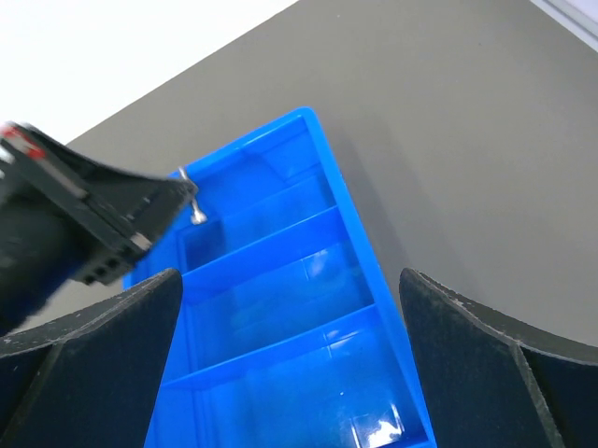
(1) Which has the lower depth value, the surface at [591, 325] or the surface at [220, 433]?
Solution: the surface at [591, 325]
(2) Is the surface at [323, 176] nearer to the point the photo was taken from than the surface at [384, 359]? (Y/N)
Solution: N
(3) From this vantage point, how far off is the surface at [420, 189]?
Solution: 32.8 cm
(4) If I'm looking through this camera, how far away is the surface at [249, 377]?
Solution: 31.3 cm
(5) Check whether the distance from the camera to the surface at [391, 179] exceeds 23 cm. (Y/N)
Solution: Y
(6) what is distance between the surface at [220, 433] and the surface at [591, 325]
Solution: 28.8 cm
